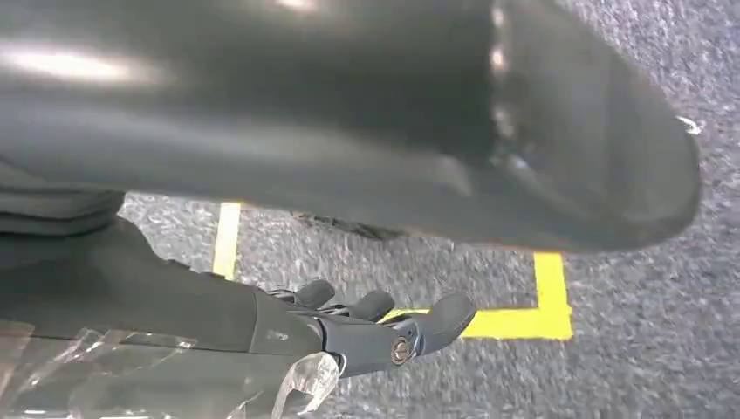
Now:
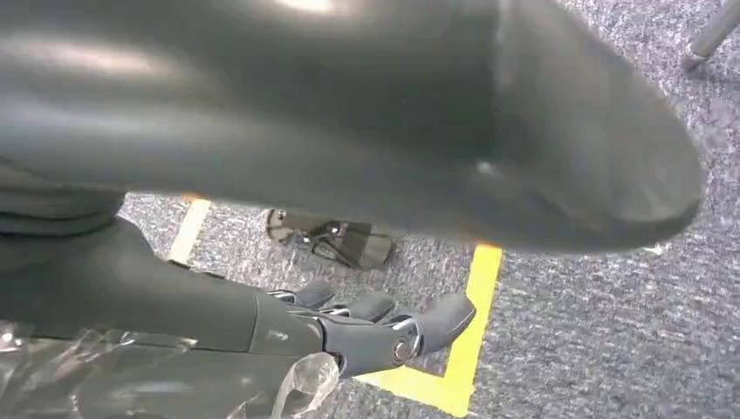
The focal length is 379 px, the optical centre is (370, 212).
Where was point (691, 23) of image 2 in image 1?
out of view
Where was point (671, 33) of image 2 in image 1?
out of view
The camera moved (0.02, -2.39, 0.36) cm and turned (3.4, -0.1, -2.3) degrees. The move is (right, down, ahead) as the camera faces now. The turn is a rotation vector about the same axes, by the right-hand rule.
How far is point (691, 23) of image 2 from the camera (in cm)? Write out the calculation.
In image 1: out of view, so can't triangulate
Depth: about 52.3 cm
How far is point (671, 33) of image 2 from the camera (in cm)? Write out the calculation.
In image 1: out of view, so can't triangulate
Depth: about 52.6 cm
